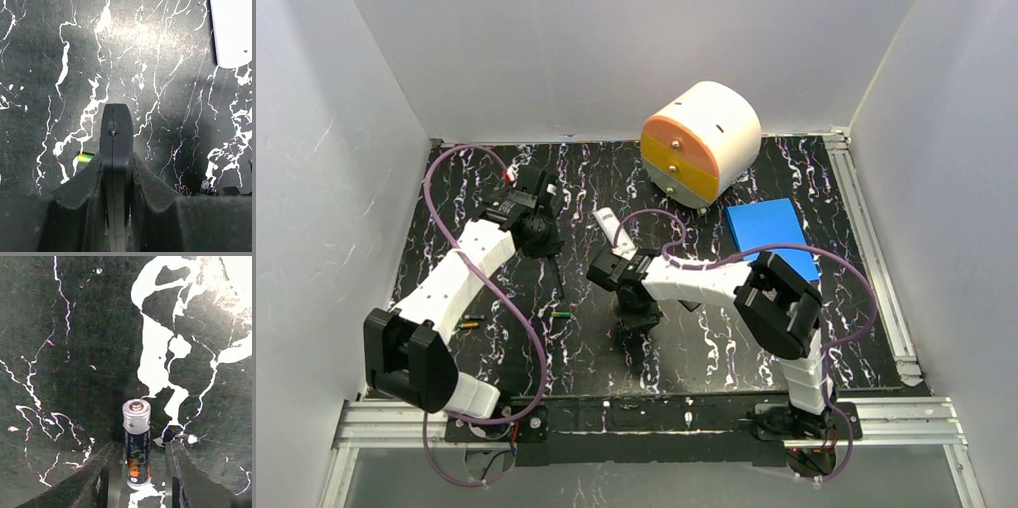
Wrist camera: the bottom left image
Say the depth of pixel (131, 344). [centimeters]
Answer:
Approximately 12.3 cm.
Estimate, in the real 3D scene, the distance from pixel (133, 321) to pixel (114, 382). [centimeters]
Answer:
Somewhere around 2.5 cm.
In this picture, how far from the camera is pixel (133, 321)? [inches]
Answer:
It's about 4.7 in away.
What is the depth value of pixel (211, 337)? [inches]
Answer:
Looks like 4.7 in.
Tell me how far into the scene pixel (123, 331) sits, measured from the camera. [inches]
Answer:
It's 4.8 in away.
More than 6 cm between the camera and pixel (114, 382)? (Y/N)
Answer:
Y
